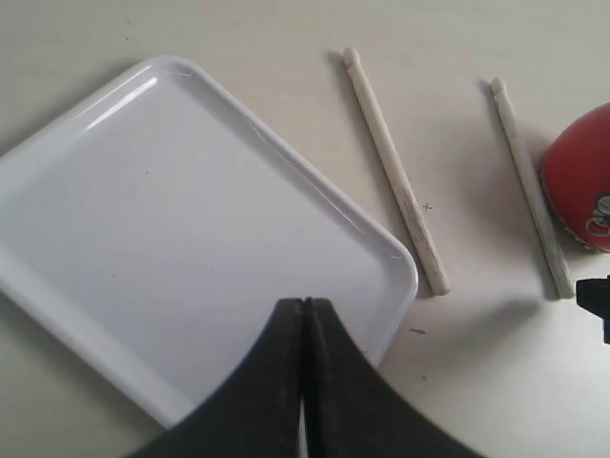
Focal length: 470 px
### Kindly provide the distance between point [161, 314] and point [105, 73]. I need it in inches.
~6.9 inches

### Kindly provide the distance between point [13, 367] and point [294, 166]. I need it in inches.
~8.5 inches

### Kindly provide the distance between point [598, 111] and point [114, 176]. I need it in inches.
~15.8 inches

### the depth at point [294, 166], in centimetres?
~35.7 centimetres

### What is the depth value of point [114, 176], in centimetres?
~30.7 centimetres

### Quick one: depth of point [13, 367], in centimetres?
~25.0 centimetres

